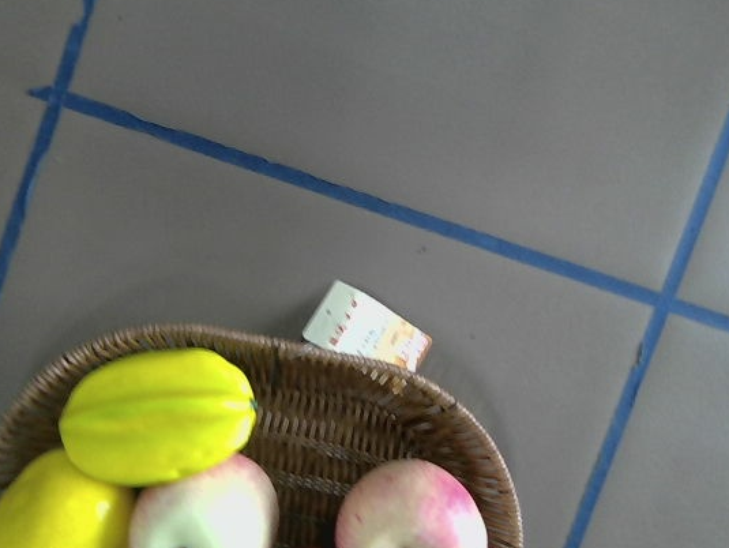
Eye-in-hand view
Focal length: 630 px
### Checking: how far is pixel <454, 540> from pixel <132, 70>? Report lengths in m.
My estimate is 0.327 m.

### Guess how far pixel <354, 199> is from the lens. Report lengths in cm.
Estimated at 39.1 cm.

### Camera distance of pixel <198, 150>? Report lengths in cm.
About 38.8 cm from the camera.

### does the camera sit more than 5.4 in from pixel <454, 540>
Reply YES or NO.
YES

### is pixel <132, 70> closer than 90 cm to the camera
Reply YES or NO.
YES

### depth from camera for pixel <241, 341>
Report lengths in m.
Maybe 0.348 m.

